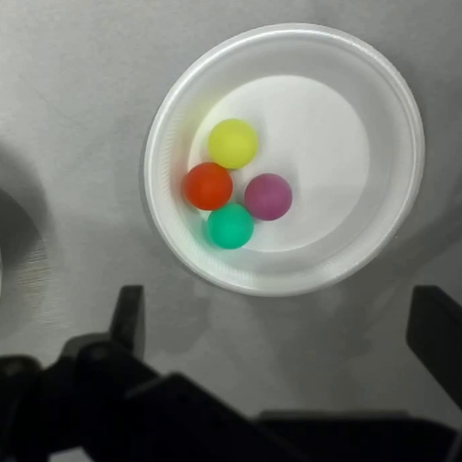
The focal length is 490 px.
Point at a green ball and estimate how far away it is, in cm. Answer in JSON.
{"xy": [229, 226], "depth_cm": 39.3}
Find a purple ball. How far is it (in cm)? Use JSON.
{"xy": [269, 197], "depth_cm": 38.6}
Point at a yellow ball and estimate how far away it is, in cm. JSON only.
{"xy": [232, 143], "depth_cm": 38.3}
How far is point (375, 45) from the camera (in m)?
0.384
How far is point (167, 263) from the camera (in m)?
0.451
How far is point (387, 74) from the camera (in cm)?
36.6
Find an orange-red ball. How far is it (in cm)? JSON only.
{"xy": [207, 186], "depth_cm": 38.4}
